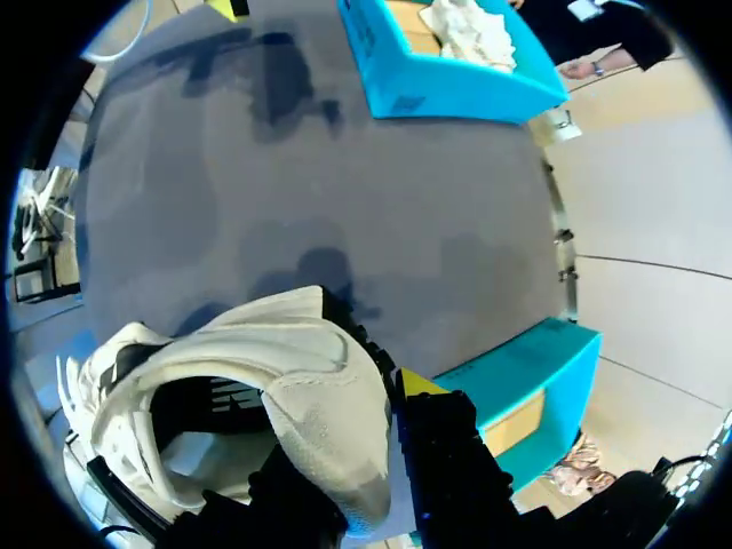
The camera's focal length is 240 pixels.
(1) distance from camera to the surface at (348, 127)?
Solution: Approx. 28.1 cm.
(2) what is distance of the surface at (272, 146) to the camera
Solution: Approx. 26.1 cm.
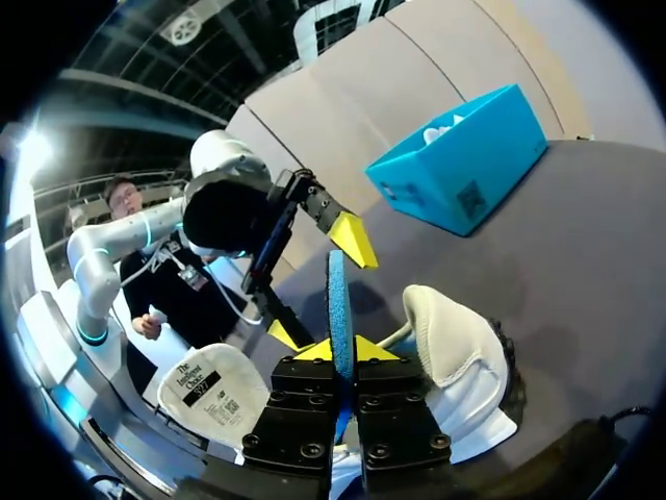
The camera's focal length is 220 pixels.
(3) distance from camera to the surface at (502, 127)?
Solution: Approx. 23.7 cm.
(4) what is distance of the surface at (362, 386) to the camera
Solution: Approx. 7.1 cm.
